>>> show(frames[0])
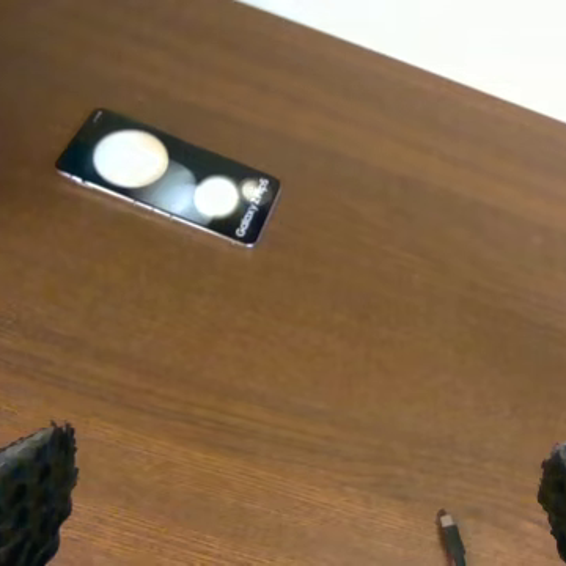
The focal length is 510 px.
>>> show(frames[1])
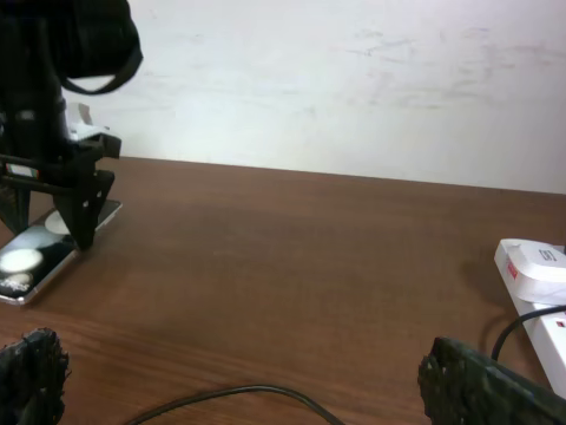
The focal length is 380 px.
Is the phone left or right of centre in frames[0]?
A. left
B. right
A
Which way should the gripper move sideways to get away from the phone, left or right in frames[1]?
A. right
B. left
A
